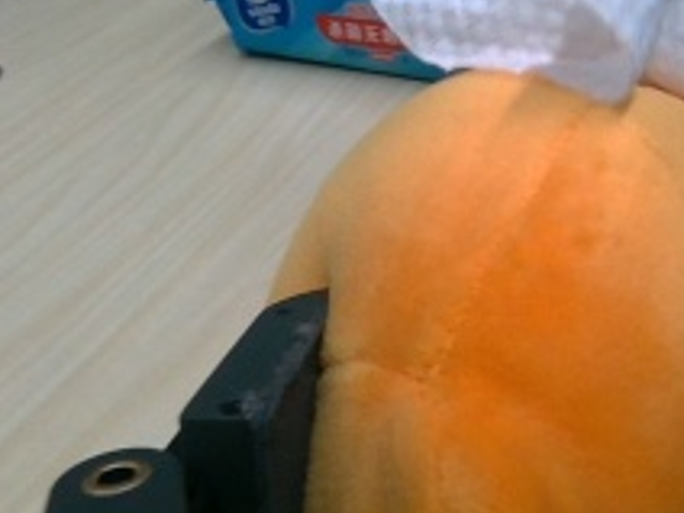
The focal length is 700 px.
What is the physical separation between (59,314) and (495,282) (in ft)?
0.721

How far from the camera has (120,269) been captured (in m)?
0.279

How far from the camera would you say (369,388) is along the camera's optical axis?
0.081 metres

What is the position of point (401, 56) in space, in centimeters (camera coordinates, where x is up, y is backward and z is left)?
(9.4, -33.7, -3.0)

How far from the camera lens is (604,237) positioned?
7.8cm

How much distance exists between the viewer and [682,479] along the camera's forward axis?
71 millimetres

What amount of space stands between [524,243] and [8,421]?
201 millimetres

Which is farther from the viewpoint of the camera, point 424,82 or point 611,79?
point 424,82

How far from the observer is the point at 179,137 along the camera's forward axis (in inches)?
13.66

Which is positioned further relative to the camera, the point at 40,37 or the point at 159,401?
the point at 40,37

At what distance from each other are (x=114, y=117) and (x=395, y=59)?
14.1cm

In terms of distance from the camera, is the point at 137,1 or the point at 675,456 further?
the point at 137,1

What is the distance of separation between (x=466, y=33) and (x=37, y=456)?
17.8 cm

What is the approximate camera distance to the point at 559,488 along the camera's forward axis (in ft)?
0.232

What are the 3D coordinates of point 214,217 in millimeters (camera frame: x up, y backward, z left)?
(15, -293, 48)

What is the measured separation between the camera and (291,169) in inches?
12.13

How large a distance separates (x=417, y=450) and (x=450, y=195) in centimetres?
3.1

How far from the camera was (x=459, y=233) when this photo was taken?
0.083m

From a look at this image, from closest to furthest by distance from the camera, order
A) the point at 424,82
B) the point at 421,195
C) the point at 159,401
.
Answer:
the point at 421,195 → the point at 159,401 → the point at 424,82

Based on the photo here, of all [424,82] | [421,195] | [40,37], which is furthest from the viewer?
[40,37]

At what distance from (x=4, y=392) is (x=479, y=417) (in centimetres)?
20.7

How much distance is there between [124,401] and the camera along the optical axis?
0.228 m

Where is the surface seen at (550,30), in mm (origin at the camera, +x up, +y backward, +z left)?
(31, -95, -29)
